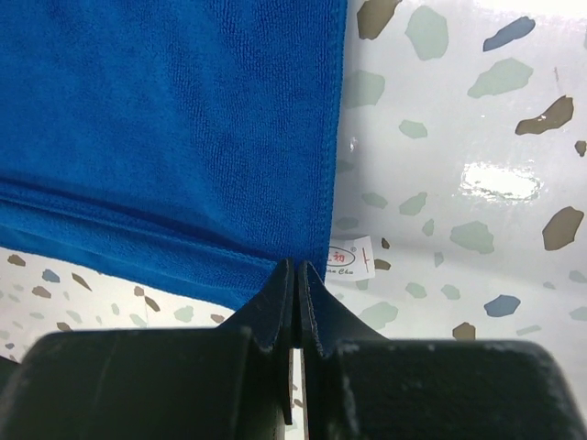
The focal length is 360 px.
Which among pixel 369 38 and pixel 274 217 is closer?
pixel 369 38

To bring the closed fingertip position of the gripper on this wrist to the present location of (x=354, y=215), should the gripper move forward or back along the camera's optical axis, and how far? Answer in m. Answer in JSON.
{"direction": "forward", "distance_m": 0.024}

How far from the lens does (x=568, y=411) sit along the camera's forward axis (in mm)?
30

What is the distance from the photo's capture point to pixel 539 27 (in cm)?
12.1

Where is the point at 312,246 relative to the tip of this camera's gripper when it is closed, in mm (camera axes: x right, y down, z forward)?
(7, -8, 21)

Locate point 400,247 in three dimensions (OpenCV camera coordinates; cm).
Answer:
(4.8, 1.1, 17.4)

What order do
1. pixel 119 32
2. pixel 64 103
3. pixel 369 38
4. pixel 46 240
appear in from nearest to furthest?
pixel 369 38, pixel 119 32, pixel 64 103, pixel 46 240

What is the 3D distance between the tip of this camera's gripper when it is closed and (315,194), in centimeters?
3.6

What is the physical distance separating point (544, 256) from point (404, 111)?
88 millimetres

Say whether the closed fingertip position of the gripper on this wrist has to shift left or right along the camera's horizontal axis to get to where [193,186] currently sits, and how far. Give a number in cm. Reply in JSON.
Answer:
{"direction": "left", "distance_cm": 5.3}

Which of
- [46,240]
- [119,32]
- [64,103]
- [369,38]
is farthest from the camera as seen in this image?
[46,240]

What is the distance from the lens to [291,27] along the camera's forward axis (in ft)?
0.46

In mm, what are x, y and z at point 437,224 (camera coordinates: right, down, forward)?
(62, -1, 163)

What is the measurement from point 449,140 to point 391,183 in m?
0.03

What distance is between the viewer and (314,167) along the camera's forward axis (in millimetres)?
159

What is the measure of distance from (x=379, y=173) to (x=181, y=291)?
0.14 m

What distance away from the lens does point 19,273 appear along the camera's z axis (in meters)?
0.28

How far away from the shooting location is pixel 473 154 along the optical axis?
0.475ft

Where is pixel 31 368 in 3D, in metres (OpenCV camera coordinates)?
(-0.024, 0.013, 0.032)

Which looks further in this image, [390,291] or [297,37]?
[390,291]

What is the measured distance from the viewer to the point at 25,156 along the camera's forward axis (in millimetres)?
209

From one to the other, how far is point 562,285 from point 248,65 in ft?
0.55

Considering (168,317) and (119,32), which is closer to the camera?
(119,32)

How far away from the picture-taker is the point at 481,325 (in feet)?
0.59

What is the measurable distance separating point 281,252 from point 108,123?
0.11 meters

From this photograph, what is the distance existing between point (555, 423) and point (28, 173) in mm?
266

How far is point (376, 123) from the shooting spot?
151mm
